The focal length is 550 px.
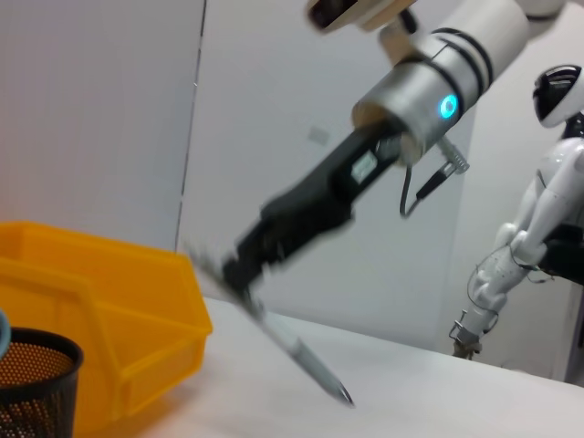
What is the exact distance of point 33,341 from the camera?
0.313 m

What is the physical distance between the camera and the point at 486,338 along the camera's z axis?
234.0 centimetres

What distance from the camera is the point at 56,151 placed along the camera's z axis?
682mm

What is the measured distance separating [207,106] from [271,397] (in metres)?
0.462

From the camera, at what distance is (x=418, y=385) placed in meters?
0.605

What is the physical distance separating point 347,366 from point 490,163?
6.199ft

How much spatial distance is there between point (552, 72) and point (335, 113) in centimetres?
141.9

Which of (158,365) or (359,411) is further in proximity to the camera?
(359,411)

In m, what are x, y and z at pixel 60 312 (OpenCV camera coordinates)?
(-0.156, 0.063, 0.387)

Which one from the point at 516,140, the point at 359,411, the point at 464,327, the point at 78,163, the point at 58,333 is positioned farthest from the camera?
the point at 516,140

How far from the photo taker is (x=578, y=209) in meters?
1.746

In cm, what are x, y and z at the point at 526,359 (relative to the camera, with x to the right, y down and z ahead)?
(97.7, 56.0, 227.7)

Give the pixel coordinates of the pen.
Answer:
(297, 349)

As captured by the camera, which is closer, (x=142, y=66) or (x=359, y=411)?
(x=359, y=411)

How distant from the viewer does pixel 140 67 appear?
0.813 m

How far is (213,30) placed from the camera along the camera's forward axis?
809mm

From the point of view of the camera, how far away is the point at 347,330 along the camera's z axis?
0.769 m

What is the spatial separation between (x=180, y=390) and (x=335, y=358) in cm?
20.9
